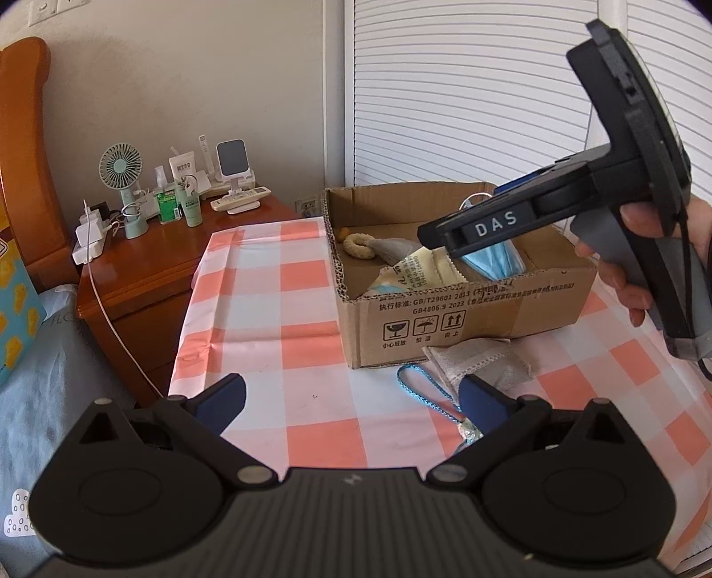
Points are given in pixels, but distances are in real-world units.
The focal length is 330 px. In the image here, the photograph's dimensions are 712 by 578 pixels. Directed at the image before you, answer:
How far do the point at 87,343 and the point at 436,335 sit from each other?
59.4 centimetres

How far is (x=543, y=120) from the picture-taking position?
1.523ft

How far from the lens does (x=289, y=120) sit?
0.888m

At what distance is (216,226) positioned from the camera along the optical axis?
2.043 feet

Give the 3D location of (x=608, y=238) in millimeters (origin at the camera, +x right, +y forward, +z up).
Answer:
(138, 136, 33)

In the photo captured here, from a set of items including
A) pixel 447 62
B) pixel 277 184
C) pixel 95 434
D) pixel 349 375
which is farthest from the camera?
pixel 277 184

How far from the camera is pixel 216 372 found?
271 mm

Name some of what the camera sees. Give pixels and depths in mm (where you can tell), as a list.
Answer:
- blue cord [423, 391]
- cardboard box [472, 311]: 258 mm
- checked tablecloth [276, 311]: 339 mm
- grey pouch [481, 363]: 248 mm

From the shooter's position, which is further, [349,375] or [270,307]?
[270,307]

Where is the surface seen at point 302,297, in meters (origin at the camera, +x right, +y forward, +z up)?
(-0.054, 0.360, 0.002)

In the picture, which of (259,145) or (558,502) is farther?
(259,145)

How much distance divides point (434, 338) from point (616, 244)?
0.542 ft

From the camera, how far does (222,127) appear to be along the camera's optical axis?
788 mm

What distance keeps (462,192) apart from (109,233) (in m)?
0.769

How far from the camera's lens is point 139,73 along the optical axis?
559 mm

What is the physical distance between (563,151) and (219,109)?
83.6cm

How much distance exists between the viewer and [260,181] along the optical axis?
95.3cm

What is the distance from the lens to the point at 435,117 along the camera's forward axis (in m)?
0.677
